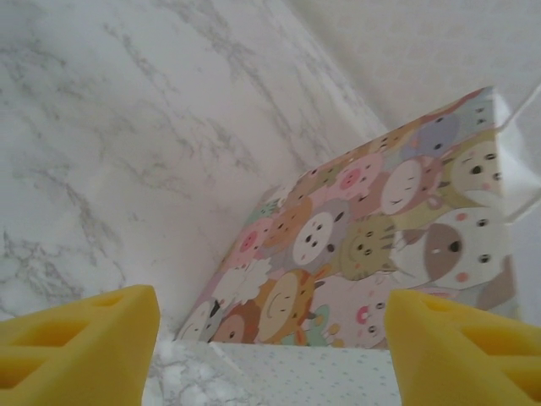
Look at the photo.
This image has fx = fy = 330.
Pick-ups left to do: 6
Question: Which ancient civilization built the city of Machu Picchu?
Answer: Machu Picchu was built by the Inca in the 15th century.

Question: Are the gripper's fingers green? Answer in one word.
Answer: No

Question: The point at (363, 228) is less than 50 cm from camera, true? Answer in JSON.
Answer: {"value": true}

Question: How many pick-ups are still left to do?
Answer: 6 pick-ups

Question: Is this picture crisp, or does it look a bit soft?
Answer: It looks rather soft and slightly hazy, without much fine detail.

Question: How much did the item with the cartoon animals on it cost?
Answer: The photo doesn't show its price, so I can't tell.

